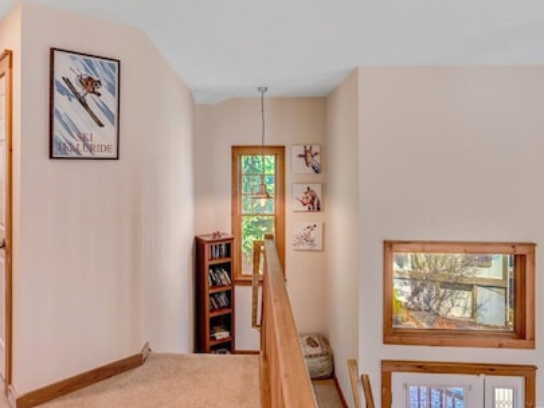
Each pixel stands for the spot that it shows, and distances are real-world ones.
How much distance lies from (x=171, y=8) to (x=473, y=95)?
308 cm

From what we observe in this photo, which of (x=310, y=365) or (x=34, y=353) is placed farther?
(x=310, y=365)

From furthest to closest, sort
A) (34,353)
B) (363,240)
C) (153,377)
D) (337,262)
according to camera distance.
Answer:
(337,262)
(363,240)
(153,377)
(34,353)

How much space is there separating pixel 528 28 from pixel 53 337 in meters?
3.75

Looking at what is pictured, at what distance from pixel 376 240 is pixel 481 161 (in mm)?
1247

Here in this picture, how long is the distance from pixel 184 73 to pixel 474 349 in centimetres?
393

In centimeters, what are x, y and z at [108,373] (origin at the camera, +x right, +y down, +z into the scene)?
(-104, 107, 246)

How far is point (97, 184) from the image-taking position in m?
2.35

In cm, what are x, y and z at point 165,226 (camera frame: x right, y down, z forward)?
(-96, 20, 347)

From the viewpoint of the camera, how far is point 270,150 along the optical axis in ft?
18.6

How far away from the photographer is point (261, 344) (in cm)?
296

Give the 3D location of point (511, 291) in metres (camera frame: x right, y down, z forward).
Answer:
(2.32, 0.85, 4.31)

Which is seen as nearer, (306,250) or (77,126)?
(77,126)

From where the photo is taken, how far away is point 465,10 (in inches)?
101

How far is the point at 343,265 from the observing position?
4.71 m

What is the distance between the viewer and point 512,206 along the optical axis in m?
4.12

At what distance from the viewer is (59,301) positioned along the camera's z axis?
220cm

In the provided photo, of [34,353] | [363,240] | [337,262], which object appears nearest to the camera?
[34,353]

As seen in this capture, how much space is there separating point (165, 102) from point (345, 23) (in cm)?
160

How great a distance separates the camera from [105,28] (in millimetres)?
2326

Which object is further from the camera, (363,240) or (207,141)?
(207,141)

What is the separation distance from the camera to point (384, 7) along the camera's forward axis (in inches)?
97.2

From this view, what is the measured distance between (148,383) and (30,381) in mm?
685
